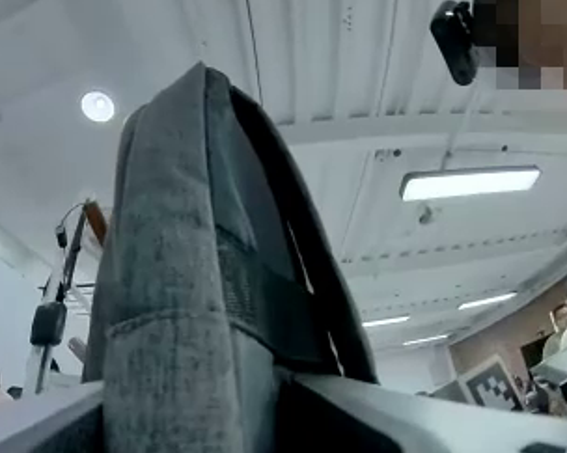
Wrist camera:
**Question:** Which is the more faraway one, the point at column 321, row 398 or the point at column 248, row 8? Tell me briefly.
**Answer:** Looks like the point at column 248, row 8.

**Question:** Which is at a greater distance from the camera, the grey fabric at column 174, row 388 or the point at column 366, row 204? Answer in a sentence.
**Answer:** The point at column 366, row 204 is further away.

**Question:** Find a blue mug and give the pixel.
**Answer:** No blue mug in view, so I can't say.

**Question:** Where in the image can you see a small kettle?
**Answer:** I can't find the small kettle in this picture.

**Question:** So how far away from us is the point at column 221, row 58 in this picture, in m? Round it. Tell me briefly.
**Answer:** Approximately 1.4 m.

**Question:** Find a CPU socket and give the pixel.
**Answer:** I'd need a view that shows the CPU socket, and this one doesn't.

